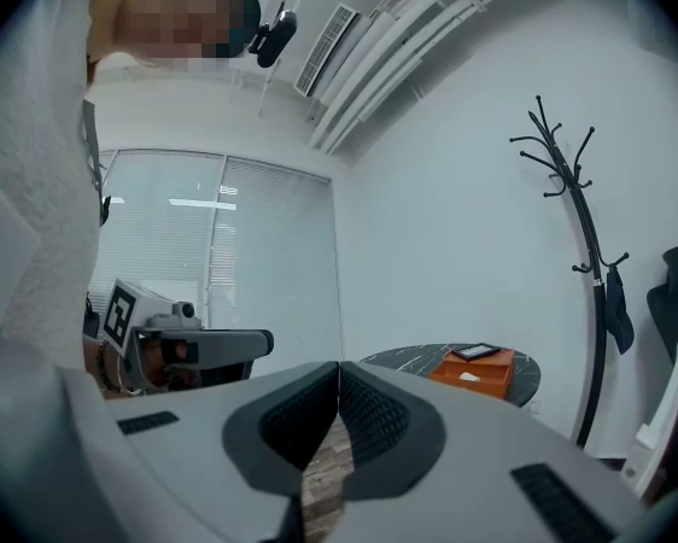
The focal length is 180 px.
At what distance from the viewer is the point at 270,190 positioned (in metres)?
1.546

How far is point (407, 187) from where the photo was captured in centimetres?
138.2

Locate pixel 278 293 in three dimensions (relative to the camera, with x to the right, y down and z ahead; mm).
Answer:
(-492, 180, 1419)

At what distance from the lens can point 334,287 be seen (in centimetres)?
169.1

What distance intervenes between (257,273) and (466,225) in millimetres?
1513

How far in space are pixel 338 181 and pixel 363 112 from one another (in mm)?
782

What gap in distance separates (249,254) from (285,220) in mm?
449

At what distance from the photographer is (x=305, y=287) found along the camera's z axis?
1.548m

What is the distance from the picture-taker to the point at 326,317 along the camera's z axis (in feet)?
5.212

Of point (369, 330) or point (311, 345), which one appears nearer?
point (311, 345)

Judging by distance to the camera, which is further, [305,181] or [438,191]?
[305,181]

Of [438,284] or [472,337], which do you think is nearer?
[472,337]

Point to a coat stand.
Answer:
(598, 331)

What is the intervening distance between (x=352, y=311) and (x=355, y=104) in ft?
6.546

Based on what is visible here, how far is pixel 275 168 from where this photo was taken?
1604 millimetres

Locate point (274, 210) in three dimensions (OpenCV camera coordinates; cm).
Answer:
(-57.7, -54.6, 153.2)

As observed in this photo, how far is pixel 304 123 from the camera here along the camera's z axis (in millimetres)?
1897

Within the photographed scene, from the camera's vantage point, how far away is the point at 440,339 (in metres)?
1.078
